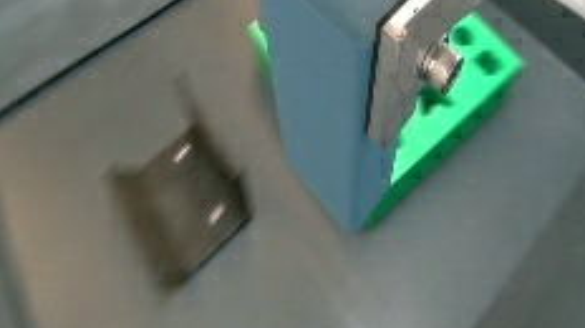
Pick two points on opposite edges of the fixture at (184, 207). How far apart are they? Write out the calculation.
True size ≈ 12.0 cm
Edge pixels: (155, 156), (213, 257)
Size in pixels = √((213 - 155)² + (257 - 156)²) = 116 px
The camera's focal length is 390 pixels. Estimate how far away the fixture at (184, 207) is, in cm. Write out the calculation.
Distance = focal length · true size / size in pixels = 390 · 12.0 / 116 = 40.3 cm
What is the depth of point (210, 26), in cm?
55.7
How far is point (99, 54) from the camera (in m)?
0.54
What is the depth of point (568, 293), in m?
0.34
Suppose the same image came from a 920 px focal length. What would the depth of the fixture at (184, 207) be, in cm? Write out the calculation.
Distance = focal length · true size / size in pixels = 920 · 12.0 / 116 = 95.2 cm
